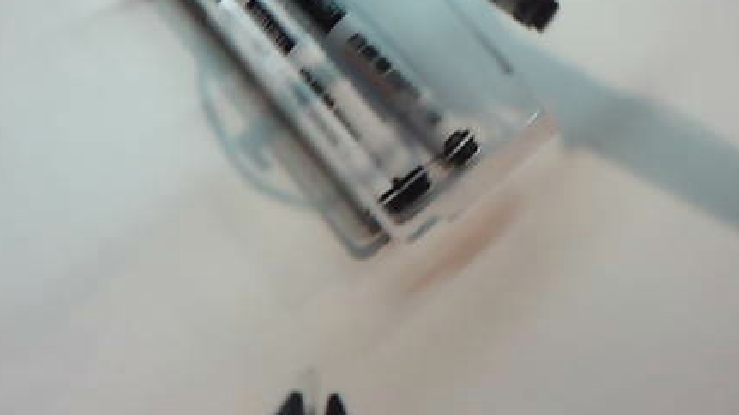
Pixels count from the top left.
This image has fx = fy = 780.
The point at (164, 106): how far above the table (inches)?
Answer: Its height is 0.0 inches.
